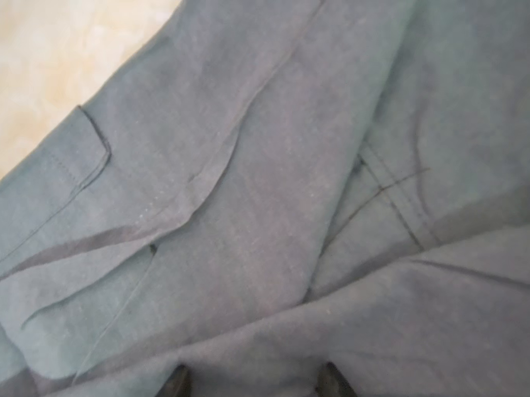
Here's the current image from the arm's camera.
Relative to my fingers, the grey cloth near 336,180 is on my right.
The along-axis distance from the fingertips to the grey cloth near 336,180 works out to 0.031 metres.
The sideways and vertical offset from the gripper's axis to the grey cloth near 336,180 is 0.032 metres right and 0.061 metres up.
